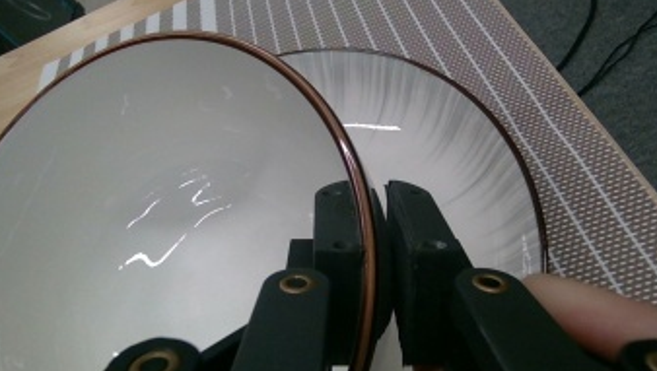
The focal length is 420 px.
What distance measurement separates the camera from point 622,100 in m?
0.880

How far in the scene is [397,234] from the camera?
0.087 m

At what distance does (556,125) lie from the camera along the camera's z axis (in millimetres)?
166

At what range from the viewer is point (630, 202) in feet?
0.466

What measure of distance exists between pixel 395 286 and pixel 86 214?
14.4cm

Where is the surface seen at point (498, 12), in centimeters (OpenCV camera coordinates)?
(8.5, -8.6, 20.9)

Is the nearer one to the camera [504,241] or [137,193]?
[504,241]

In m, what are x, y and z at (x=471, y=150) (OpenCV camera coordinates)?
(0.050, -0.012, 0.148)

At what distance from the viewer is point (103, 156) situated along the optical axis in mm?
171

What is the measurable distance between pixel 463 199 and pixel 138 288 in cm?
13.4

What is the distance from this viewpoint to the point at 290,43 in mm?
248

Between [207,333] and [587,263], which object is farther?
[207,333]

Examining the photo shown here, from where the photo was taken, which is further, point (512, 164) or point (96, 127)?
point (96, 127)

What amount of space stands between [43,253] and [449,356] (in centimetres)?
16.3

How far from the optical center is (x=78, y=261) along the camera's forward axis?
6.82 inches

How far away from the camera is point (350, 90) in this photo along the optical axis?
18.4 centimetres

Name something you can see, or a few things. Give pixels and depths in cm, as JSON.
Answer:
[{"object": "bowl", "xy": [146, 239], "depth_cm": 18.0}]

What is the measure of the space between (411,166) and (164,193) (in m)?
0.103
